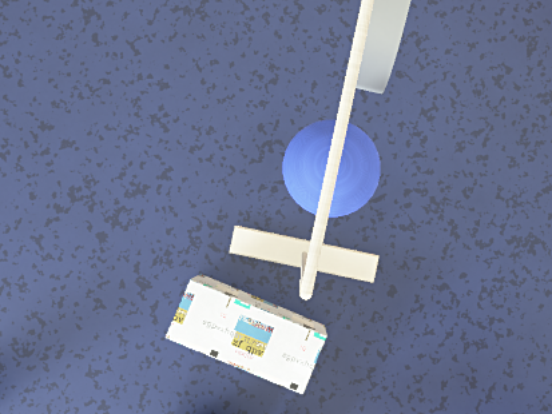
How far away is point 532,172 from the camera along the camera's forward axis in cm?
77.3

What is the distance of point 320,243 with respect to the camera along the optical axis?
1.179 feet

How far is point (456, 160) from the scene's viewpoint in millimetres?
777

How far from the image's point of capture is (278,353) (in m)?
0.709

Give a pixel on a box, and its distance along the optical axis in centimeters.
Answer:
[247,333], 71.0 centimeters

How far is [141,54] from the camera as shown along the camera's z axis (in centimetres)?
79.3

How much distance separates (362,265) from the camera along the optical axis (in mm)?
767
